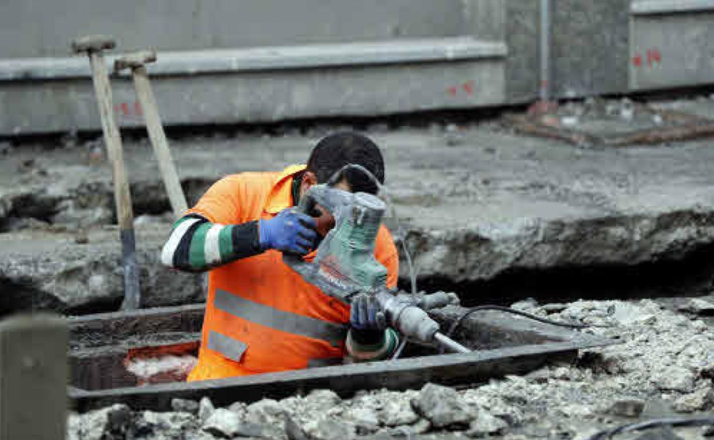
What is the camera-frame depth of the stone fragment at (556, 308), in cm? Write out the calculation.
Opposite edges: (541, 307), (568, 306)
Real size parallel to the image plane ≈ 10.3 cm
Size in the image = √((568 - 541)² + (307 - 306)²) = 27 px
Focal length ≈ 2150 px
Distance = focal length · real size / size in the image = 2150 · 10.3 / 27 = 820.2 cm
